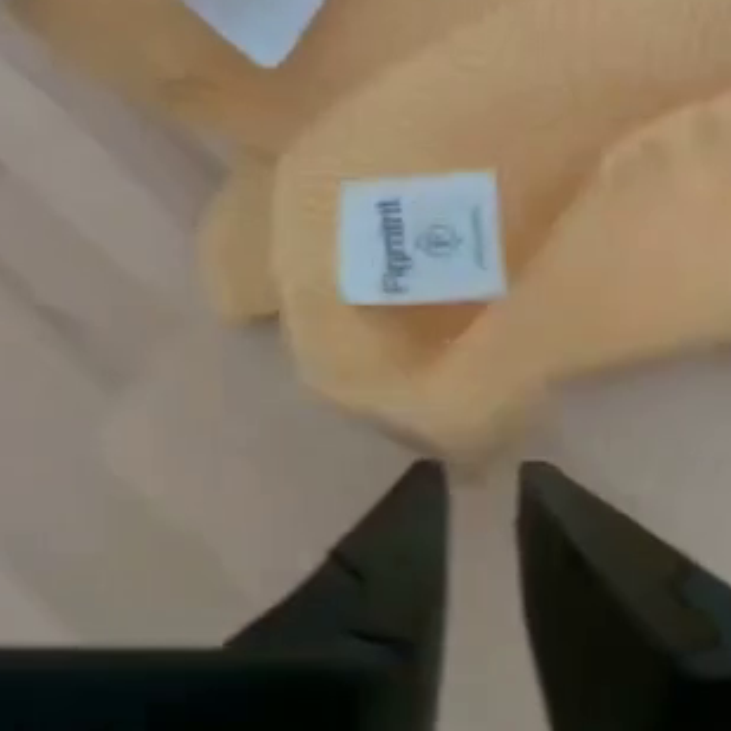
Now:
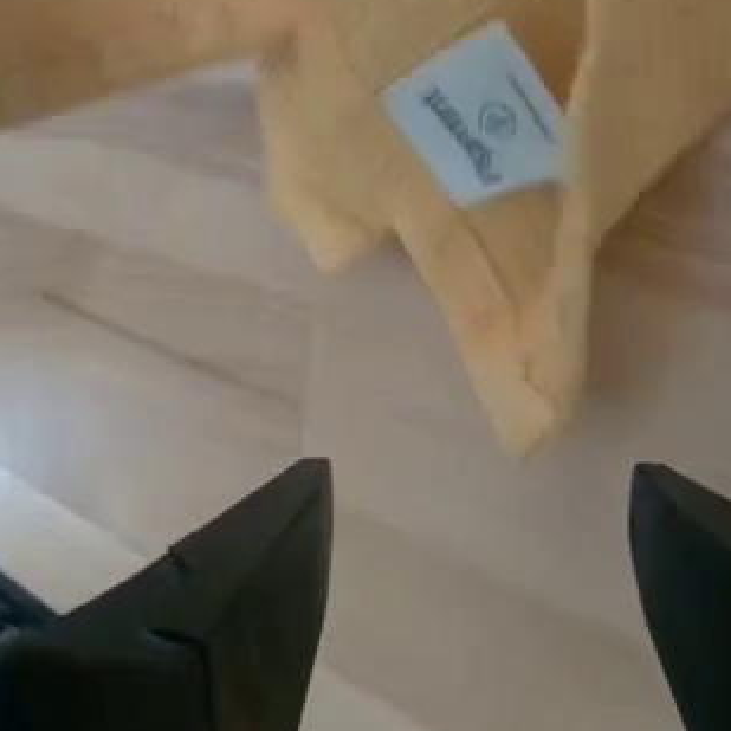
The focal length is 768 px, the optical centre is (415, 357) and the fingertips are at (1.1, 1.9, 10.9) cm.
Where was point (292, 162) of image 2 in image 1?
[232, 227]
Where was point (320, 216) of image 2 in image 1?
[226, 277]
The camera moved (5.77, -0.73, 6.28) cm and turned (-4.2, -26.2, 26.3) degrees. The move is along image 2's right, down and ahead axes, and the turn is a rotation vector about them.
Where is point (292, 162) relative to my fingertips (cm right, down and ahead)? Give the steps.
Match in image 1: (232, 227)
Lens distortion: small
Corrected for the turn = (232, 227) rotated by (4.2, 26.2, -26.3) degrees = (525, 187)
Shift in x = 525 − 292 = 233 px
Pixels from centre = 525 − 415 = 110 px
Depth = (focal length × move right − pixels from centre × move ahead) ÷ shift = (768 × 5.77 − 110 × 6.28) ÷ 233 = (4431.36 − 690.8) ÷ 233 = 3740.56 ÷ 233 = 16.1 cm
Right of the camera = (x − centre x) × depth ÷ focal length = (292 − 415) × 16.1 ÷ 768 = -2.6 cm
Down from the camera = (y − centre y) × depth ÷ focal length = (162 − 357) × 16.1 ÷ 768 = -4.1 cm
From the fingertips = (right, down, depth) − fingertips = (-2.6, -4.1, 16.1) − (1.1, 1.9, 10.9) = (-3.7, -6.0, 5.2) cm
Is that point where the fingertips would close? no
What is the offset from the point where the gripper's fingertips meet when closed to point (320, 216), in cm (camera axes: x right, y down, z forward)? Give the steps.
Match in image 1: (226, 277)
Lens distortion: small
Corrected for the turn = (226, 277) rotated by (4.2, 26.2, -26.3) degrees = (542, 234)
Shift in x = 542 − 320 = 222 px
Pixels from centre = 542 − 415 = 127 px
Depth = (focal length × move right − pixels from centre × move ahead) ÷ shift = (768 × 5.77 − 127 × 6.28) ÷ 222 = (4431.36 − 797.56) ÷ 222 = 3633.8 ÷ 222 = 16.4 cm
Right of the camera = (x − centre x) × depth ÷ focal length = (320 − 415) × 16.4 ÷ 768 = -2.0 cm
Down from the camera = (y − centre y) × depth ÷ focal length = (216 − 357) × 16.4 ÷ 768 = -3.0 cm
From the fingertips = (right, down, depth) − fingertips = (-2.0, -3.0, 16.4) − (1.1, 1.9, 10.9) = (-3.1, -4.9, 5.5) cm
Is that point where the fingertips would close? no
